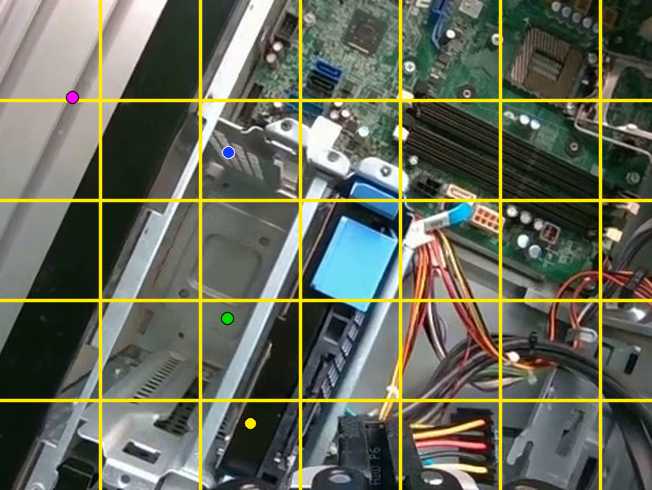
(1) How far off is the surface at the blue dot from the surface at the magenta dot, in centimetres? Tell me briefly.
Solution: They're about 13.8 centimeters apart.
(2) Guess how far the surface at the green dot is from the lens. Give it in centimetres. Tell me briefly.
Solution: Roughly 33.0 centimeters from the viewpoint.
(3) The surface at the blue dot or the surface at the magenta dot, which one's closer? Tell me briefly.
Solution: I'd say the surface at the blue dot.
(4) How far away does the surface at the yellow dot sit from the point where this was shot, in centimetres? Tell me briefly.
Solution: Looks like 18.0 centimeters.
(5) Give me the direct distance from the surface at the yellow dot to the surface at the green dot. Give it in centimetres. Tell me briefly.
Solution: It's about 15.4 centimeters.
